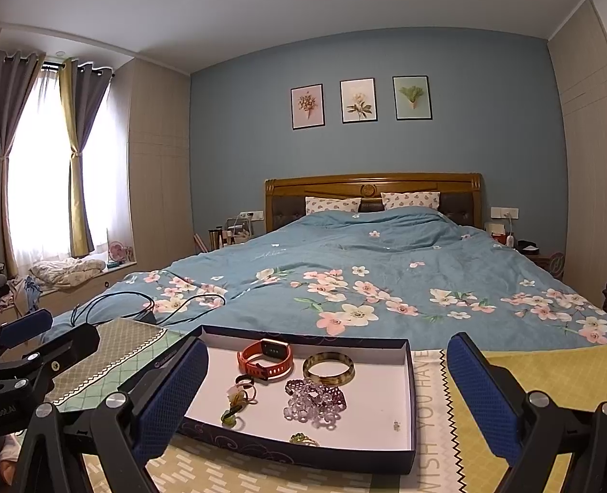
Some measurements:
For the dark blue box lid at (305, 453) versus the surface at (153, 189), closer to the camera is the dark blue box lid at (305, 453).
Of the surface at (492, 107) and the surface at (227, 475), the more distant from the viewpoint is the surface at (492, 107).
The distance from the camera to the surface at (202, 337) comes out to 16.3 inches.
